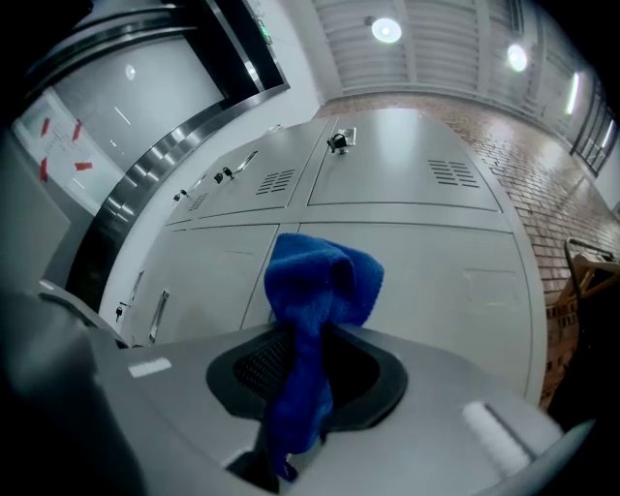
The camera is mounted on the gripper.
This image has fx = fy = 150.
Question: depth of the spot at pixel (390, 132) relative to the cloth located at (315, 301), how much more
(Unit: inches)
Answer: ~5.8 in

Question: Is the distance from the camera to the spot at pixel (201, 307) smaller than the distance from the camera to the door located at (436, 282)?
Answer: no

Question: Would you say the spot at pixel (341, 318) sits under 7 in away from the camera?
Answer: yes

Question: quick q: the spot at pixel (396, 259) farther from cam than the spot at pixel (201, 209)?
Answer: no

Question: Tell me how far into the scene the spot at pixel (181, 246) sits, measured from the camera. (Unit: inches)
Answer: ~10.7 in

